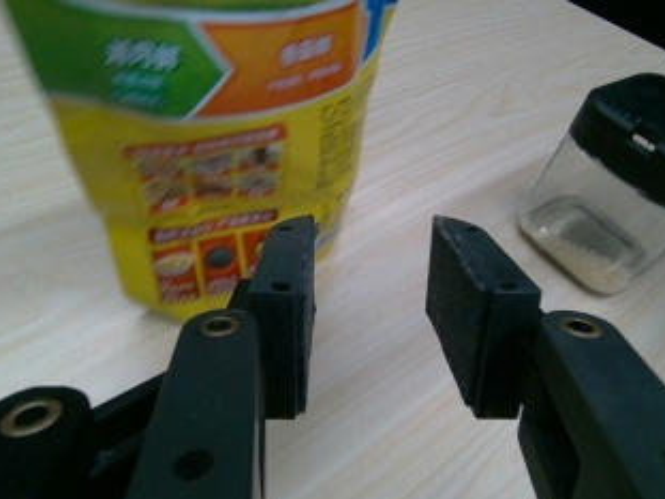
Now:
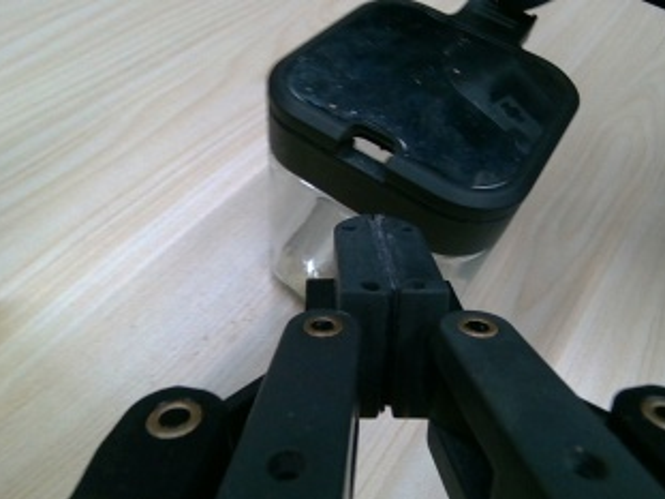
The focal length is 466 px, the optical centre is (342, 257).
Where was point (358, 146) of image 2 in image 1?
[634, 139]
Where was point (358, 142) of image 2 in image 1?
[635, 137]
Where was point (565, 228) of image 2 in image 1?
out of view
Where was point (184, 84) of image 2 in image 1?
[443, 107]
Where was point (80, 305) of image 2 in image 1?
[393, 217]
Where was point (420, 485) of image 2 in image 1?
hidden
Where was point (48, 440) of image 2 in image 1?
[383, 281]
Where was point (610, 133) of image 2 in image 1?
out of view
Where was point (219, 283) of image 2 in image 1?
hidden
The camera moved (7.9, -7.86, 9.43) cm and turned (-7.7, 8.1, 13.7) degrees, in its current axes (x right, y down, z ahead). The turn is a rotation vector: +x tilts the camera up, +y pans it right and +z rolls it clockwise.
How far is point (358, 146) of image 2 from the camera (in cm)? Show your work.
Same point in image 1: (634, 139)
Lens distortion: small
Without the rotation = (634, 139) rotated by (7.7, -8.1, -13.7) degrees = (520, 23)
Parallax in x = 520 − 358 = 162 px
Pixels from centre = 520 − 342 = 178 px
Depth = (focal length × move right − pixels from centre × move ahead) ÷ parallax = (466 × 7.9 − 178 × 9.43) ÷ 162 = (3681.4 − 1678.54) ÷ 162 = 2002.86 ÷ 162 = 12.4 cm
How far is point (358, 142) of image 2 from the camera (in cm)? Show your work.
Same point in image 1: (635, 137)
Lens distortion: small
Without the rotation = (635, 137) rotated by (7.7, -8.1, -13.7) degrees = (521, 21)
Parallax in x = 521 − 358 = 163 px
Pixels from centre = 521 − 342 = 179 px
Depth = (focal length × move right − pixels from centre × move ahead) ÷ parallax = (466 × 7.9 − 179 × 9.43) ÷ 163 = (3681.4 − 1687.97) ÷ 163 = 1993.43 ÷ 163 = 12.2 cm
